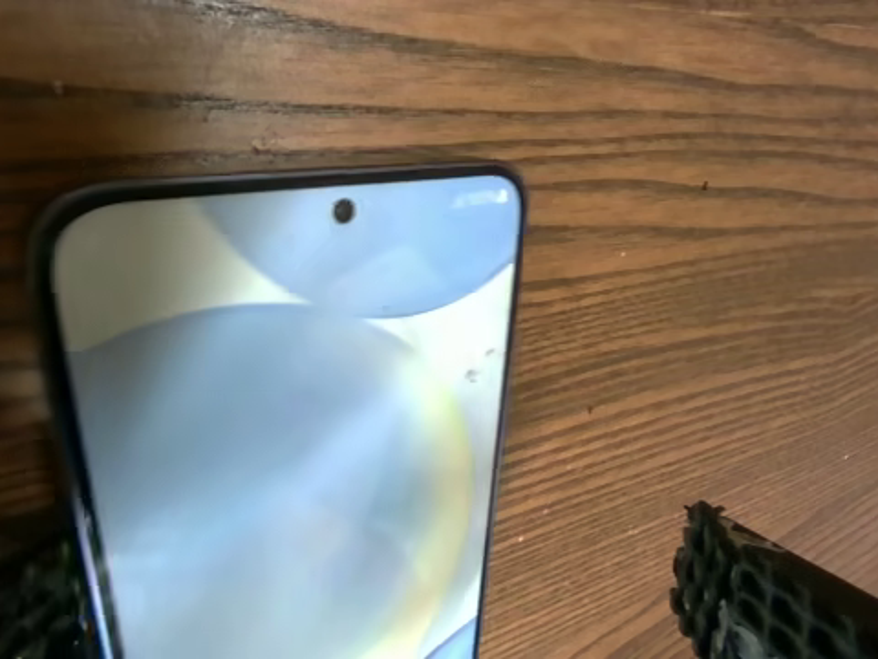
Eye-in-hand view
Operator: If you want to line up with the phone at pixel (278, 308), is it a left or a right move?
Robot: left
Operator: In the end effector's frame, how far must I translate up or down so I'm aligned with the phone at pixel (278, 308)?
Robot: up 3.4 centimetres
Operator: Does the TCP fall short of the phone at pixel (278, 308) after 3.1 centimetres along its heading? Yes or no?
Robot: no
